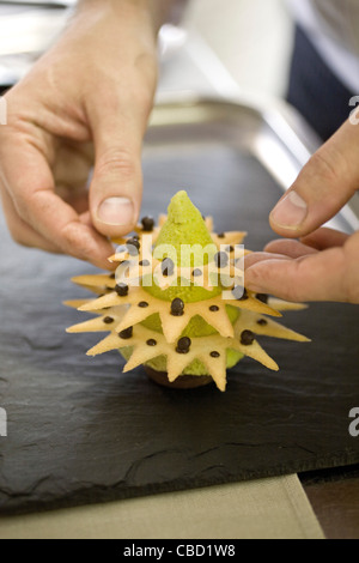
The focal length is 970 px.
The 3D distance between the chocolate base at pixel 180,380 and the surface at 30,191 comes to 113 mm.
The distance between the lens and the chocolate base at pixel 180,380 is 420 mm.
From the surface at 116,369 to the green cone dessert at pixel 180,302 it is 66 mm.
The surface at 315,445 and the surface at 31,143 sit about 195 mm from each other.
